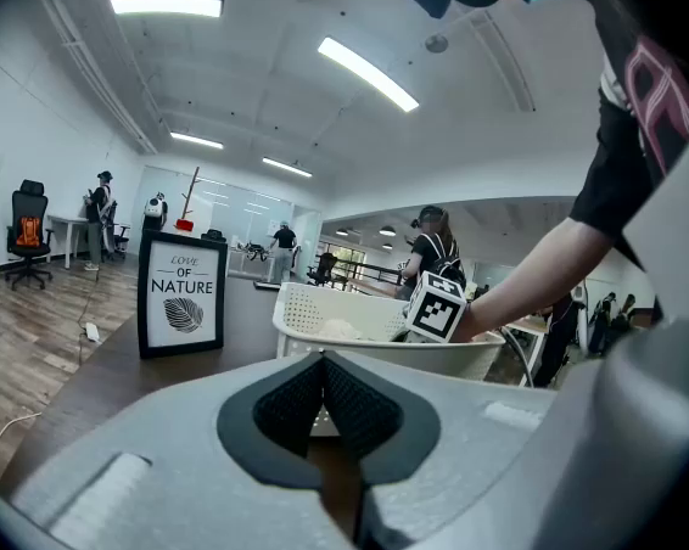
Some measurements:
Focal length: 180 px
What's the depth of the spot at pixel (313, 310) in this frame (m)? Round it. Approximately 0.40 m.
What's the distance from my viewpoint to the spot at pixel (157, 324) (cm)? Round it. Looks like 21 cm.
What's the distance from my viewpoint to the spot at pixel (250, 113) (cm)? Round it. Its depth is about 283 cm.
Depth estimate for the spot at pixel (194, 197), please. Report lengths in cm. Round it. Estimated at 355 cm.
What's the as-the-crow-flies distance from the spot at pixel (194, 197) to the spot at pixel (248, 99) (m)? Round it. Estimated: 2.76 m.
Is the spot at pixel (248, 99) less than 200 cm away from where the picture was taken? no
